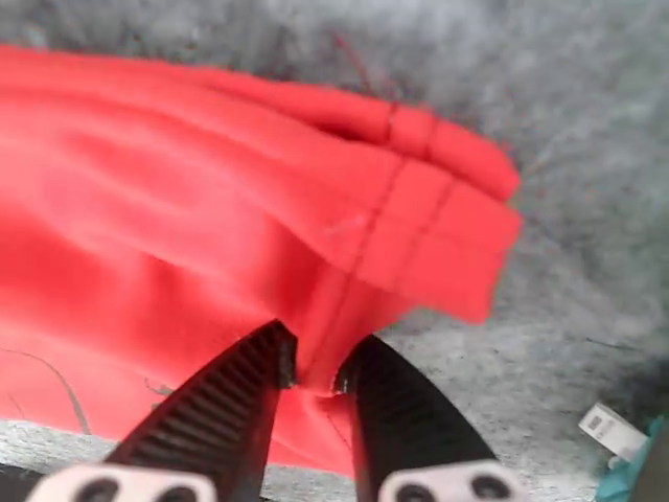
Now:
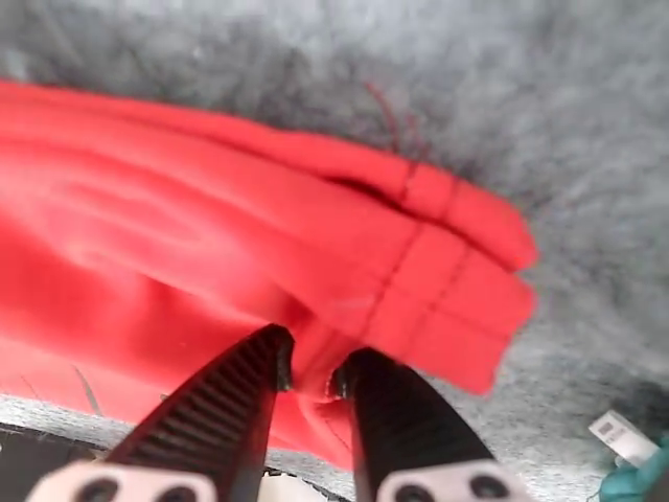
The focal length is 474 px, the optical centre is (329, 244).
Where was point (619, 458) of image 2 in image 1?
[612, 459]
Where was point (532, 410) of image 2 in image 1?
[522, 408]
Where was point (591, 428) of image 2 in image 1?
[580, 424]
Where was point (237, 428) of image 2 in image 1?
on the gripper
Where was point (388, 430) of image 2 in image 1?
on the gripper
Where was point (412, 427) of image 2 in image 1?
on the gripper
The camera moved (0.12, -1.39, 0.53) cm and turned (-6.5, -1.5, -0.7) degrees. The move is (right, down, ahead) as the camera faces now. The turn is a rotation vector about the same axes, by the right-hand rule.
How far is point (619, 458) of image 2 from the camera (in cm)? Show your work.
Same point in image 1: (612, 459)
Lens distortion: small
With the camera's turn undone = (612, 459) rotated by (6.5, 1.5, 0.7) degrees = (614, 403)
Shift in y = 403 - 458 = -55 px
Pixels from centre = 403 - 244 = 159 px
Depth = (focal length * move down - pixels from centre * move ahead) / shift = (474 * (-1.39) - 159 * 0.53) / (-55) = (-658.86 - 84.27) / (-55) = -743.13 / (-55) = 13.5 cm
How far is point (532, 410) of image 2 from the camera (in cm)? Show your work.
Same point in image 1: (522, 408)
Lens distortion: small
With the camera's turn undone = (522, 408) rotated by (6.5, 1.5, 0.7) degrees = (528, 354)
Shift in y = 354 - 410 = -56 px
Pixels from centre = 354 - 244 = 110 px
Depth = (focal length * move down - pixels from centre * move ahead) / shift = (474 * (-1.39) - 110 * 0.53) / (-56) = (-658.86 - 58.3) / (-56) = -717.16 / (-56) = 12.8 cm
